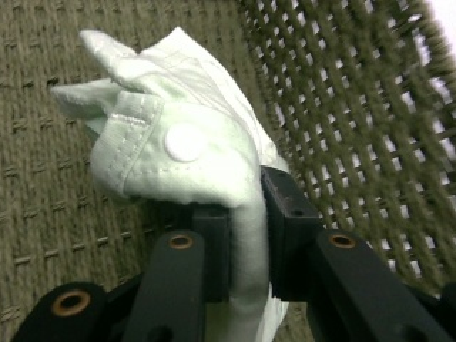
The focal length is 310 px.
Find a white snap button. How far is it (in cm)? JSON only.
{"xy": [185, 138], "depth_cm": 8.3}
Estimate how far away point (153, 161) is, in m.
0.082
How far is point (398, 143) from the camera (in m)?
0.141
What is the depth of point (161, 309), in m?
0.051
